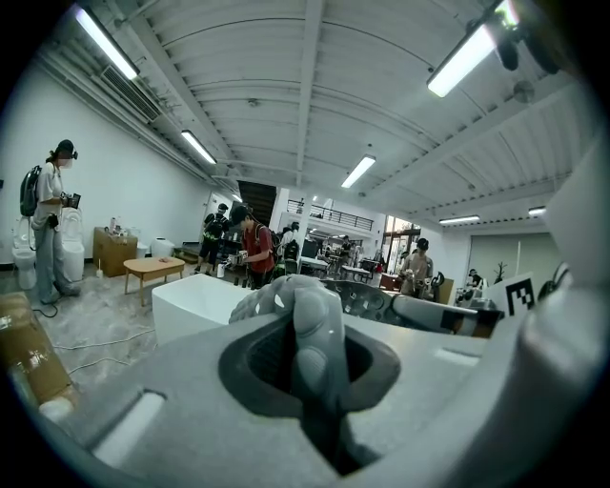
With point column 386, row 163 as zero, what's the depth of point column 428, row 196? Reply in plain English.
From the camera, point column 428, row 196 is more distant than point column 386, row 163 by 1.9 feet.
